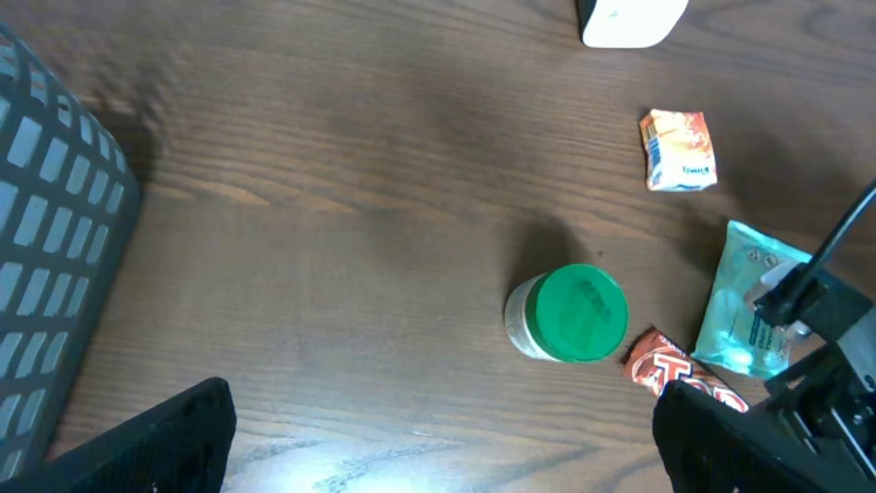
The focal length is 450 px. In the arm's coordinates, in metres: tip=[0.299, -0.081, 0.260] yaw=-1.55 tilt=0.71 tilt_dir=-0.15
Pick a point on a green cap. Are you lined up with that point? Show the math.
Green cap: pixel (576, 301)
Going straight down, the gripper lands at: (390, 367)
Offset right in the picture: about 0.118 m
Offset up in the picture: about 0.045 m
Picture right, in the arm's axes = (cos(yaw), sin(yaw)) = (cos(-1.55), sin(-1.55)) = (0.021, -1.000)
Picture up, in the arm's axes = (-sin(yaw), cos(yaw)) = (1.000, 0.021)
Move = offset right * picture right + offset up * picture up = 0.118 * (0.021, -1.000) + 0.045 * (1.000, 0.021) = (0.047, -0.117) m
Target = tip + move = (0.299, -0.081) + (0.047, -0.117) = (0.346, -0.198) m
Length of the move = sqrt(0.047^2 + (-0.117)^2) = 0.126 m
Lined up (within 0.02 m)? 0.126 >= 0.02, so no
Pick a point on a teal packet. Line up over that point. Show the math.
Teal packet: pixel (741, 344)
Going straight down, the gripper lands at: (390, 367)
Offset right in the picture: about 0.283 m
Offset up in the picture: about 0.019 m
Picture right, in the arm's axes = (cos(yaw), sin(yaw)) = (cos(-1.55), sin(-1.55)) = (0.021, -1.000)
Picture up, in the arm's axes = (-sin(yaw), cos(yaw)) = (1.000, 0.021)
Move = offset right * picture right + offset up * picture up = 0.283 * (0.021, -1.000) + 0.019 * (1.000, 0.021) = (0.025, -0.283) m
Target = tip + move = (0.299, -0.081) + (0.025, -0.283) = (0.324, -0.364) m
Length of the move = sqrt(0.025^2 + (-0.283)^2) = 0.284 m
Lined up already (within 0.02 m)? 0.284 >= 0.02, so no
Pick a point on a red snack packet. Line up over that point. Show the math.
Red snack packet: pixel (661, 363)
Going straight down, the gripper lands at: (390, 367)
Offset right in the picture: about 0.218 m
Offset up in the picture: about 0.004 m
Picture right, in the arm's axes = (cos(yaw), sin(yaw)) = (cos(-1.55), sin(-1.55)) = (0.021, -1.000)
Picture up, in the arm's axes = (-sin(yaw), cos(yaw)) = (1.000, 0.021)
Move = offset right * picture right + offset up * picture up = 0.218 * (0.021, -1.000) + 0.004 * (1.000, 0.021) = (0.009, -0.218) m
Target = tip + move = (0.299, -0.081) + (0.009, -0.218) = (0.308, -0.299) m
Length of the move = sqrt(0.009^2 + (-0.218)^2) = 0.218 m
Lined up already (within 0.02 m)? 0.218 >= 0.02, so no
